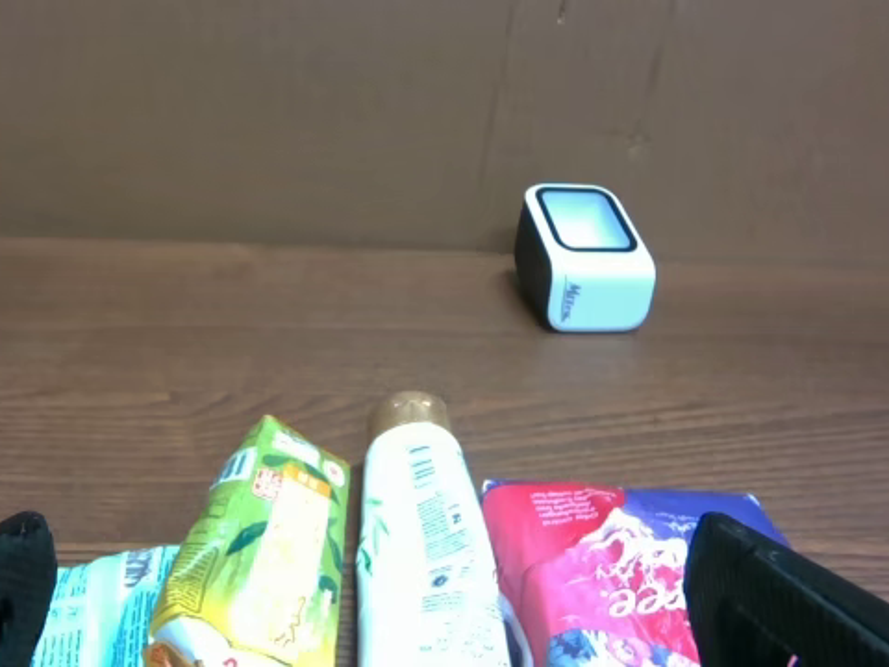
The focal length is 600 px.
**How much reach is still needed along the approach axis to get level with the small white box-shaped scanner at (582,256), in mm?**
about 388 mm

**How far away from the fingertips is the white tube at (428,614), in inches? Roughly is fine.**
about 6 in

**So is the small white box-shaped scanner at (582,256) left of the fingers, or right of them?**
right

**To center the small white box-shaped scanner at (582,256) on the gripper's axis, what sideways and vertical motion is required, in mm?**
right 178 mm / down 83 mm

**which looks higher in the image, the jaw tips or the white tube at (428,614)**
the jaw tips

